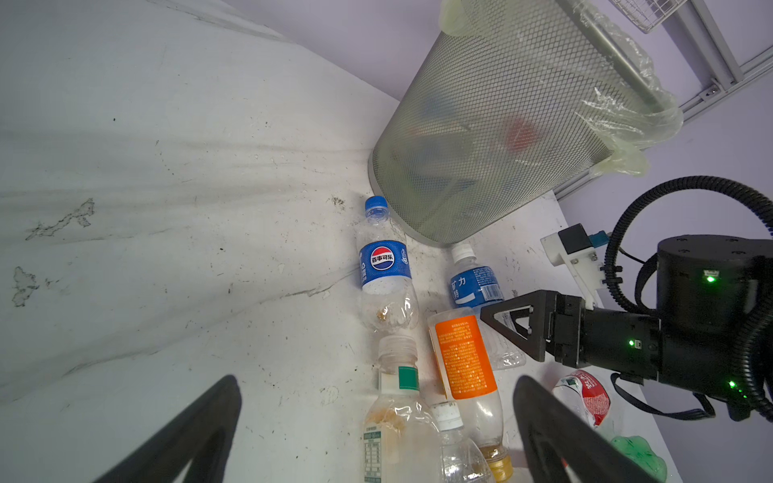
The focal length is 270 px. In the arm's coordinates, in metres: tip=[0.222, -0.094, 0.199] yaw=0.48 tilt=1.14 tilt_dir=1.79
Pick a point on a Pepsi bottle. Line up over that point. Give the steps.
Pepsi bottle: pixel (387, 297)
Spot straight below the gripper: (264, 422)
Offset right in the image ~ 0.089 m
Offset up in the image ~ 0.102 m
Image right, in the arm's axes = (cos(yaw), sin(yaw)) = (cos(0.48), sin(0.48)) = (0.887, 0.462)
Image up, in the arm's axes = (-sin(yaw), cos(yaw)) = (-0.462, 0.887)
Move = offset right * image right + offset up * image up = 0.089 * (0.887, 0.462) + 0.102 * (-0.462, 0.887) = (0.032, 0.132) m
Target = tip + move = (0.222, -0.094) + (0.032, 0.132) = (0.254, 0.038) m
Distance to move = sqrt(0.032**2 + 0.132**2) = 0.136 m
Lined up already (within 0.02 m)? 0.136 >= 0.02, so no
